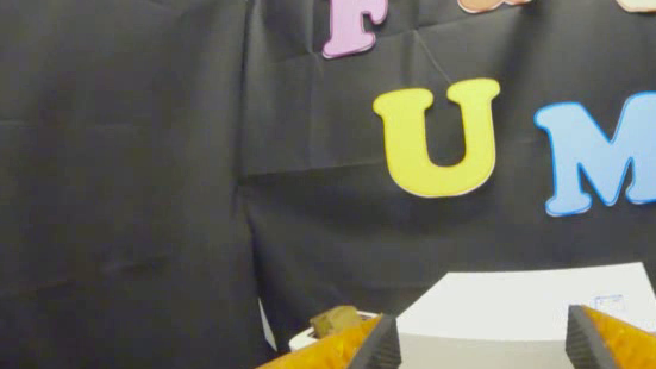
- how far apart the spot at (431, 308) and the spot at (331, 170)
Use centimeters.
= 58.4
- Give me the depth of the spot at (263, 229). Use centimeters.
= 123.5
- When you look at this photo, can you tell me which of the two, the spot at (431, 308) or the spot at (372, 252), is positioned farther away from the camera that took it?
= spot at (372, 252)
